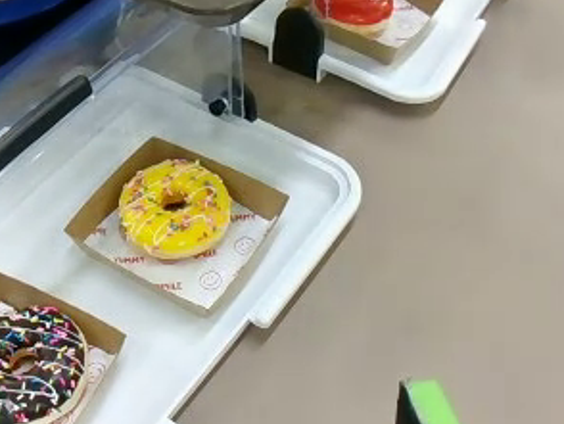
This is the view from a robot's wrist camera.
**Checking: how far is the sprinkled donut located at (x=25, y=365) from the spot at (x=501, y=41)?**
about 63.5 cm

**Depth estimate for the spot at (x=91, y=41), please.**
about 63.4 cm

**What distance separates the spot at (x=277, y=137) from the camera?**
about 63.1 cm

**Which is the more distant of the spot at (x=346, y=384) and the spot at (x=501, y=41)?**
the spot at (x=501, y=41)

